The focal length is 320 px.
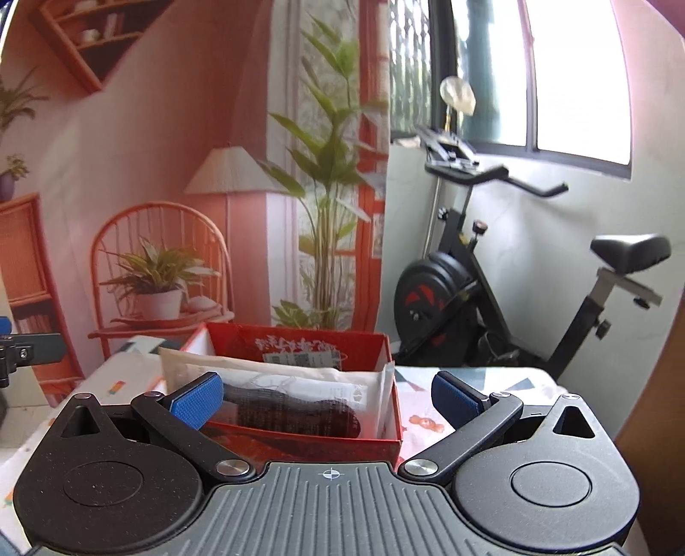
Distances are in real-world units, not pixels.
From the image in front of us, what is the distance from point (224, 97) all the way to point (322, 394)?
77.6 centimetres

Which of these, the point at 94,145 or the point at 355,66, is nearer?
the point at 94,145

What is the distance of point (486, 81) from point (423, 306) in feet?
3.97

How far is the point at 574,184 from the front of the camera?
0.81 metres

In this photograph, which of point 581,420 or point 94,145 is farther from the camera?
point 94,145

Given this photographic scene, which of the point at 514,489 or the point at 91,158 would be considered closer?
the point at 514,489

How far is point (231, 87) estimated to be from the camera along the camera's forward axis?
2.254 feet

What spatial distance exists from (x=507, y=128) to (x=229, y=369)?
153.6 centimetres

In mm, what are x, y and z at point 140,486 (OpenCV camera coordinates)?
(-35, 35, 45)

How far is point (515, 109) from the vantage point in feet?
3.57

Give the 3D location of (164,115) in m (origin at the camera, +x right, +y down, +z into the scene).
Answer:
(-0.420, -0.476, 0.648)

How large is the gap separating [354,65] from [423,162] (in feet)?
2.29

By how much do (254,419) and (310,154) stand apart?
2.468ft

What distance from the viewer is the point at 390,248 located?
145.4cm

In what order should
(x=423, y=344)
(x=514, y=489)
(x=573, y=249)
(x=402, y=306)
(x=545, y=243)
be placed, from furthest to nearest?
(x=402, y=306) > (x=423, y=344) > (x=545, y=243) > (x=573, y=249) > (x=514, y=489)

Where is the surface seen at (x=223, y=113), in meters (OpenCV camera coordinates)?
(-0.272, -0.492, 0.709)

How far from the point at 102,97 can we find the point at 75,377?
84.0 cm

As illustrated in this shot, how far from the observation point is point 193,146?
2.346ft

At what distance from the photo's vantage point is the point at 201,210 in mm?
791

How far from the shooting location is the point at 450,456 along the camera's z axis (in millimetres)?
61

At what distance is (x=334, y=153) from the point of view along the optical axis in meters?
0.87

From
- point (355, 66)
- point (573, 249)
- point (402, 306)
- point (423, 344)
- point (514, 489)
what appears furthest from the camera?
point (402, 306)

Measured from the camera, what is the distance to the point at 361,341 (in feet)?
1.68
